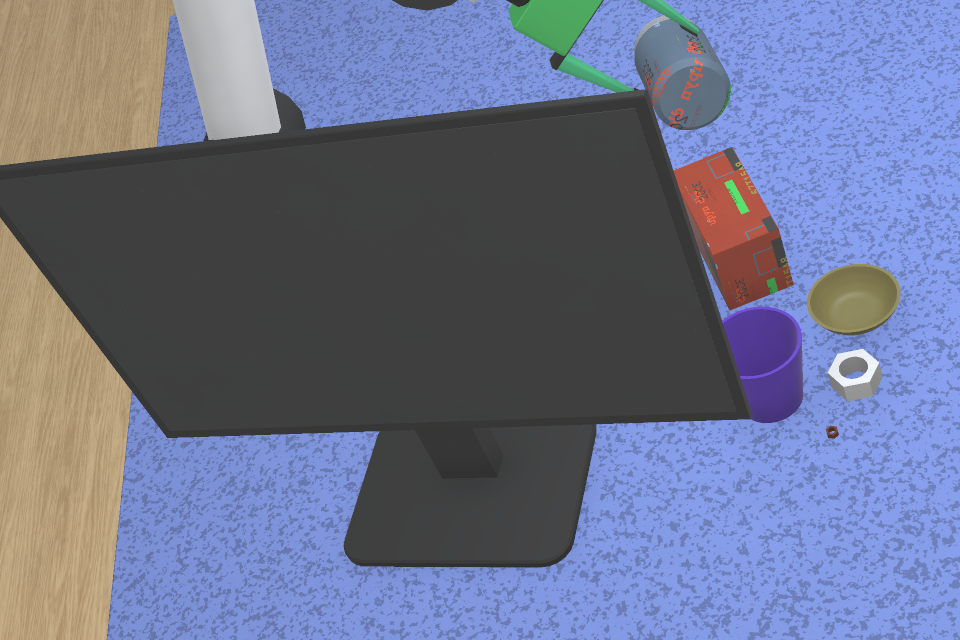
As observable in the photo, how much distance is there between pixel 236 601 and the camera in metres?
1.405

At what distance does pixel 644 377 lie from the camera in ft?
3.999

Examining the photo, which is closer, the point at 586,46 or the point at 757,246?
the point at 757,246

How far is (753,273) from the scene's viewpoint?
1421 millimetres

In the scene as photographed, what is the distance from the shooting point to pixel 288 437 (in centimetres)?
152.7

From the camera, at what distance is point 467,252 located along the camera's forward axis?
115.1 cm

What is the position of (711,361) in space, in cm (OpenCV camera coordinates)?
(17.9, 3.2, 118.6)

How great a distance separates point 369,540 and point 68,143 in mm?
2563

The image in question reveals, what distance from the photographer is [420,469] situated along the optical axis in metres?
1.427

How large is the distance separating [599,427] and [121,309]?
0.439 metres

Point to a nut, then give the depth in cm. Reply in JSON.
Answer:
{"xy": [852, 365], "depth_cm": 134.4}

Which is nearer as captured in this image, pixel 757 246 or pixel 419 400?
pixel 419 400

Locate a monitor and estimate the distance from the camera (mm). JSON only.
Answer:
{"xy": [402, 304], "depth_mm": 1214}

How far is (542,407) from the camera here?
127.8 centimetres

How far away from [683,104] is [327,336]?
441 millimetres

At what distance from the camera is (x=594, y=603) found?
1277mm

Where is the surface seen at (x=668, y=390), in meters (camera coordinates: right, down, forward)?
(0.151, 0.056, 1.225)

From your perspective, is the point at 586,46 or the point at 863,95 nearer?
the point at 863,95

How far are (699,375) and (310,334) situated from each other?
1.055 ft
